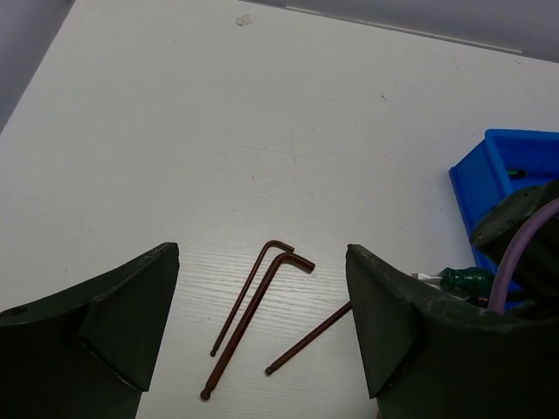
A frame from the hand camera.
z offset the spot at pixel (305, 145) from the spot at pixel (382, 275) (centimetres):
37.4
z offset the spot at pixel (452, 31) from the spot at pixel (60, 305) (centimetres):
57.1
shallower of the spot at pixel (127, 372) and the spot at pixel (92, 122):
spot at pixel (127, 372)
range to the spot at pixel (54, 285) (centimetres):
36.0
